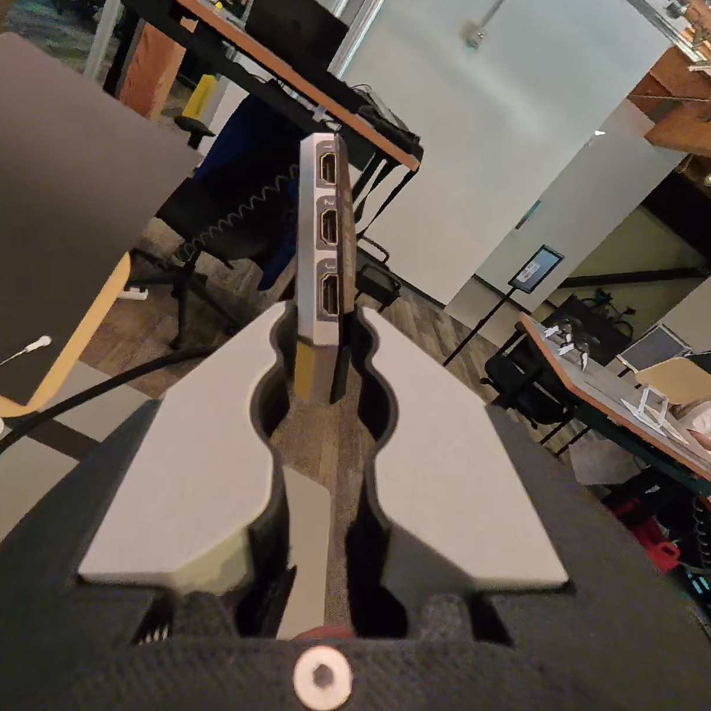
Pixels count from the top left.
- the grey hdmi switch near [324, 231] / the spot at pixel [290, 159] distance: 2.1m
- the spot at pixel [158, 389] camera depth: 1.8m
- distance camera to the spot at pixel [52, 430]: 0.7m
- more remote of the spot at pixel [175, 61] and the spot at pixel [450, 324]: The spot at pixel [450, 324]
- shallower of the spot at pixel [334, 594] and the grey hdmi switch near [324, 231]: The grey hdmi switch near [324, 231]
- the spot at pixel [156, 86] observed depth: 2.4m
